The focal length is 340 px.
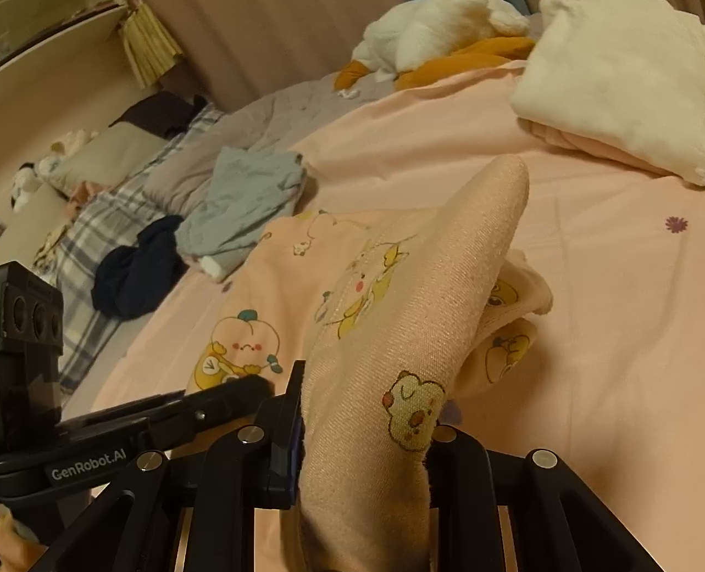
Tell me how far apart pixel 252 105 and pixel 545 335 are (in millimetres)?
1263

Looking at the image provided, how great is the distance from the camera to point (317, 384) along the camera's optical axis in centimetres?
9.1

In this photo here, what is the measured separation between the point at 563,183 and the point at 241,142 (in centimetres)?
94.4

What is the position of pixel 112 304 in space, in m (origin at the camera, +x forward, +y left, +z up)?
(0.651, 0.564, -0.046)

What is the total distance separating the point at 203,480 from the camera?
6.1 cm

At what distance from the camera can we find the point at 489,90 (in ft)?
1.327

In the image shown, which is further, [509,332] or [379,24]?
[379,24]

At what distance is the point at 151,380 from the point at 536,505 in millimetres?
539

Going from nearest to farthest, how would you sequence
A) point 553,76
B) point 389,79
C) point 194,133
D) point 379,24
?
point 553,76 → point 379,24 → point 389,79 → point 194,133

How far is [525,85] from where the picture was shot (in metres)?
0.315

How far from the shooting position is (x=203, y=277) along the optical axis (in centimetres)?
61.6

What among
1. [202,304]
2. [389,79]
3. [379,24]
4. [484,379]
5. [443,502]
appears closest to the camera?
[443,502]

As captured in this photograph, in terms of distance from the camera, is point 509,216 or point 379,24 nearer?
point 509,216

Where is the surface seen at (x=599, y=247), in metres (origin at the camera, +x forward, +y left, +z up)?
(0.243, -0.221, 0.034)

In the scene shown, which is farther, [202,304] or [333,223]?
[202,304]

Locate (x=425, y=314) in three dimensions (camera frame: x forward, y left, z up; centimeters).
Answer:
(7.1, -1.5, -0.6)

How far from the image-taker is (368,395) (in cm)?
6.9

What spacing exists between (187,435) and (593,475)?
218mm

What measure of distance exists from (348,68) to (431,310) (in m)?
1.099

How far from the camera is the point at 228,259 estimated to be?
1.802ft

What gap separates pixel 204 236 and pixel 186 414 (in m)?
0.535

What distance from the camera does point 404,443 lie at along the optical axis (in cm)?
6.6

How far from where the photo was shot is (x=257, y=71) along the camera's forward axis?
123.9 cm
